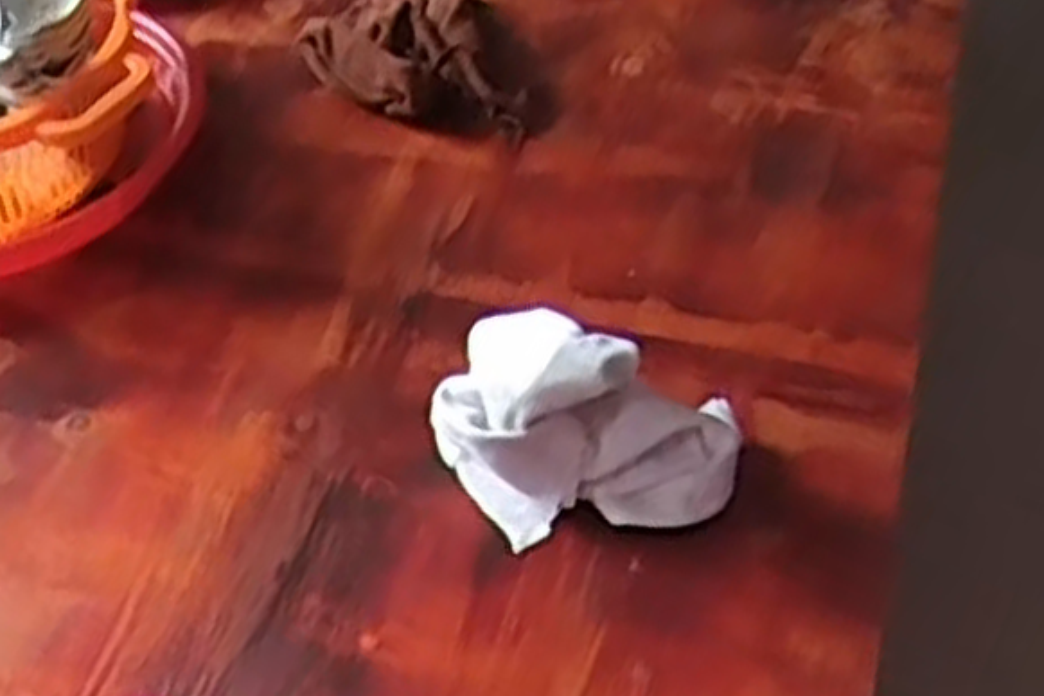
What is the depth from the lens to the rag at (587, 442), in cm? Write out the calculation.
Opposite edges: (431, 431), (740, 431)
Real size across the view ~ 11.9 cm
Apparent size = 740 - 431 = 309 px
Focal length ~ 1380 px
Distance = focal length * real size / apparent size = 1380 * 11.9 / 309 = 53.1 cm
